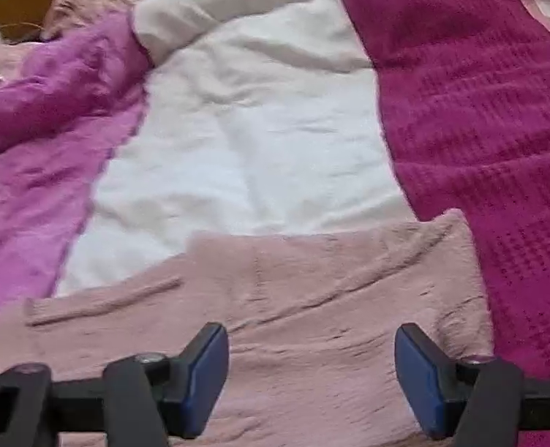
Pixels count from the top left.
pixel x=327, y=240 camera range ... 32 centimeters
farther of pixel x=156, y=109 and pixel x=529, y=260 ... Pixel x=156, y=109
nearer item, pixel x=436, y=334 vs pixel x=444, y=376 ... Pixel x=444, y=376
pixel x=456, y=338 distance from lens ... 22 centimeters
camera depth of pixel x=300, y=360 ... 25 centimeters
